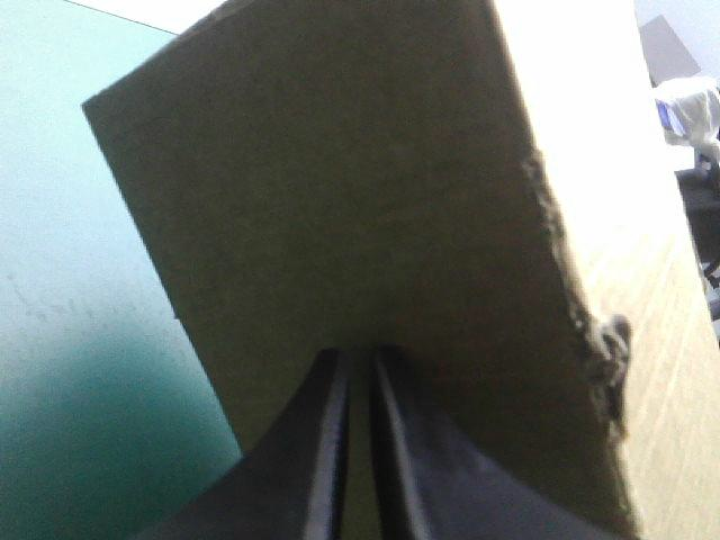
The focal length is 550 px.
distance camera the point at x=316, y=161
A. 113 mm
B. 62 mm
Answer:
A.
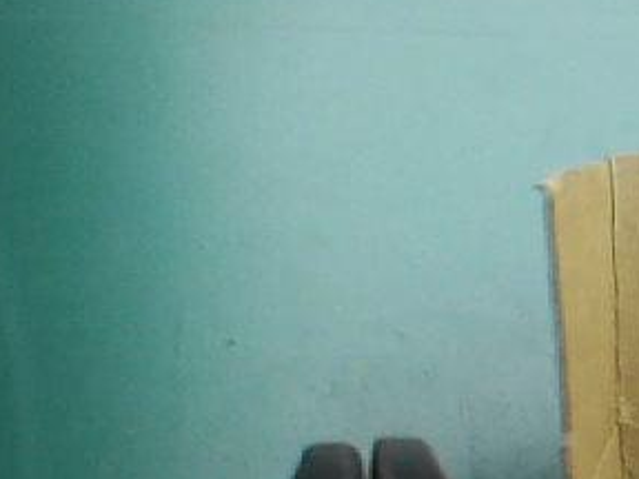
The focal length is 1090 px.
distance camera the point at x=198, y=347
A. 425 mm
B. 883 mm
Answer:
A.
